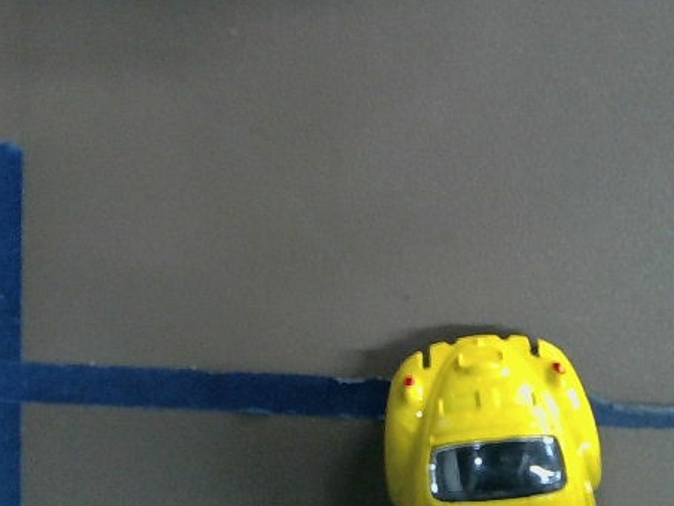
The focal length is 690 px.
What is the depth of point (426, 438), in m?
0.142
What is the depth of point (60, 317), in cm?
17.0
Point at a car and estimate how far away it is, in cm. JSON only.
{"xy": [493, 442], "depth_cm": 13.8}
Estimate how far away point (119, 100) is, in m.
0.168
